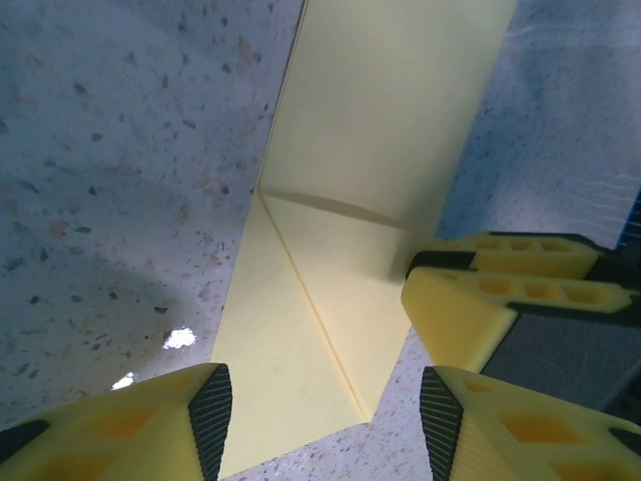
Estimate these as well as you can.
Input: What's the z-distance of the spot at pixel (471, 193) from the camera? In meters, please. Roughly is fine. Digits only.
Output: 0.19
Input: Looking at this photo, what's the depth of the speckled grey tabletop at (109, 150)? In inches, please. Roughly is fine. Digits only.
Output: 3
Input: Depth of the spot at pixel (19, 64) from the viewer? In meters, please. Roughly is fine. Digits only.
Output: 0.06
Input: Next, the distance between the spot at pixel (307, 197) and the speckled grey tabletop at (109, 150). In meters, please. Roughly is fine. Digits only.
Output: 0.06
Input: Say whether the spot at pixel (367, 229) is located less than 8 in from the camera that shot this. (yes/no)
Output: yes
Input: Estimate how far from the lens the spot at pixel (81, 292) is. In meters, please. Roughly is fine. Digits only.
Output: 0.08
